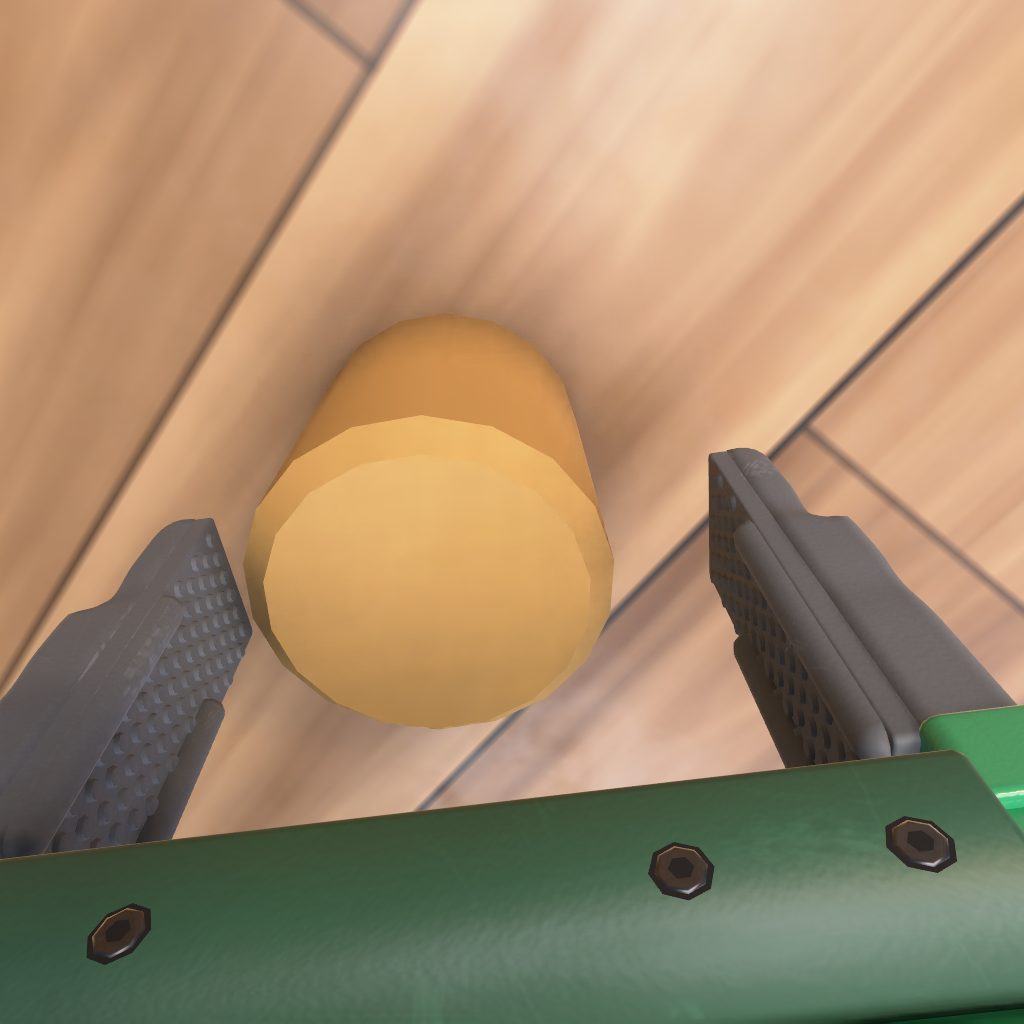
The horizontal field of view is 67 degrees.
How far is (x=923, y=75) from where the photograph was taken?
0.17 metres

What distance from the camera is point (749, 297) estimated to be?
0.20 m

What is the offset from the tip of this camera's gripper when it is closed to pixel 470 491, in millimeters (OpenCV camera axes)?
(1, -10, -22)

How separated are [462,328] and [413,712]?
0.09 m

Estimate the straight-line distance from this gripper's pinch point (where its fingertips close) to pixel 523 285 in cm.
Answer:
7.6

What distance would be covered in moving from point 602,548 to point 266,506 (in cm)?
6.1

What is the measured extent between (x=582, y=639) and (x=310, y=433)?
64 millimetres

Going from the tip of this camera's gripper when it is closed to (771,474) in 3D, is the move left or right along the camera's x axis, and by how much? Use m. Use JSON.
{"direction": "right", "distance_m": 0.053}

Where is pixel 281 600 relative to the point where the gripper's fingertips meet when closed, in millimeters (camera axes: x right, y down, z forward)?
(-34, 9, -13)

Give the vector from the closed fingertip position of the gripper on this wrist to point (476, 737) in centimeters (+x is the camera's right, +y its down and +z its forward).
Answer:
(-0.4, 7.0, 11.0)

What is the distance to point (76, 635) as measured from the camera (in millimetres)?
115

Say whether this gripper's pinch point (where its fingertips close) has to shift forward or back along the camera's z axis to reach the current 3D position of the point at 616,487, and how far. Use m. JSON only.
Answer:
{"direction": "forward", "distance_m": 0.067}

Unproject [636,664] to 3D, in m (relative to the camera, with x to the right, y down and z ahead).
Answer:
(0.040, 0.050, 0.250)

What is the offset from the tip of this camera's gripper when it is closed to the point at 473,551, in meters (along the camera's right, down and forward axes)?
(0.002, 0.000, -0.017)

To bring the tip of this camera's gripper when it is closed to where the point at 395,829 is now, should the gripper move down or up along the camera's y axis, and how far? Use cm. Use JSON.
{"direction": "down", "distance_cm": 2.0}

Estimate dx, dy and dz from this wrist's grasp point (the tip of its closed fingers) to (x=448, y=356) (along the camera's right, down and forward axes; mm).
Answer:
(-5, -40, 10)

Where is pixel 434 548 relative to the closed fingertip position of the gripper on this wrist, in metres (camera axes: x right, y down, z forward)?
(-0.005, 0.000, -0.017)

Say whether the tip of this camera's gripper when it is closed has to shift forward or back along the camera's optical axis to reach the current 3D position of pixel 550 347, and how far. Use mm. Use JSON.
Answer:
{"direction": "forward", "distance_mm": 48}

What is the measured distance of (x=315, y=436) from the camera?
139 mm

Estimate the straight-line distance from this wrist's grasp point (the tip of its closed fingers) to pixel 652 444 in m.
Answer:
0.08
